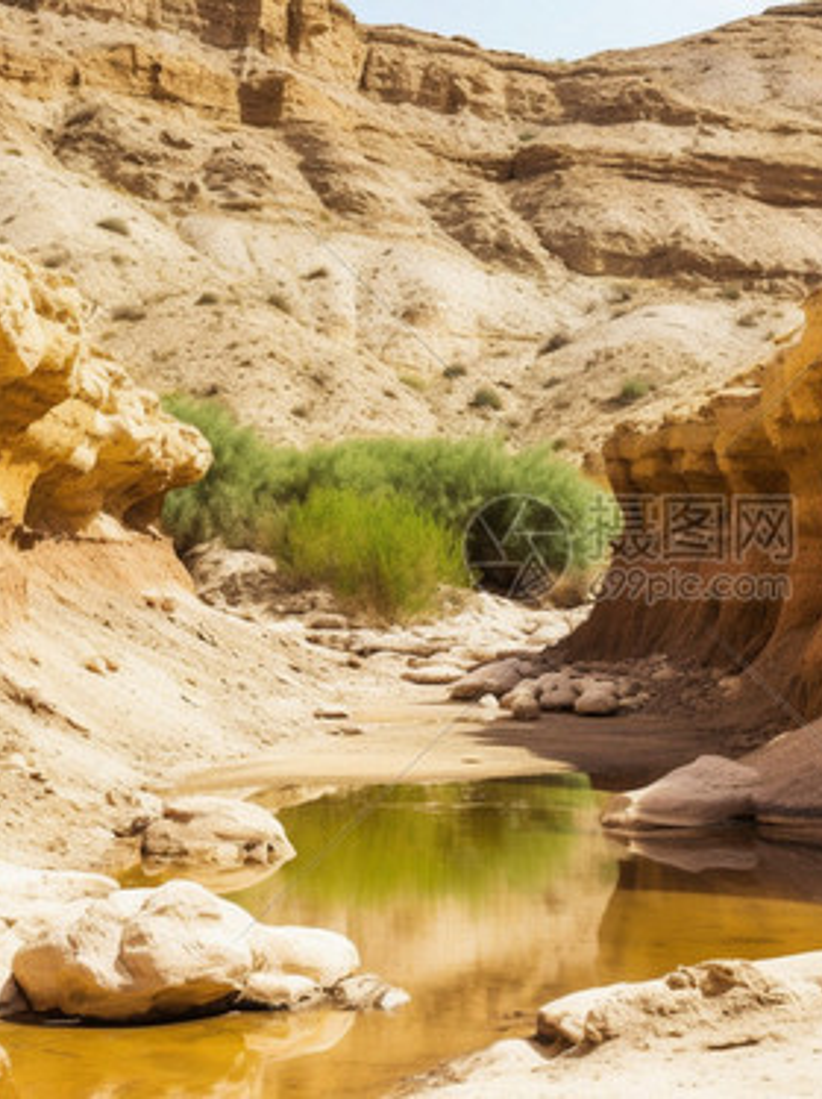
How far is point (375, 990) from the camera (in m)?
5.87
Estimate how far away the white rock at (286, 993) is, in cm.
568.8
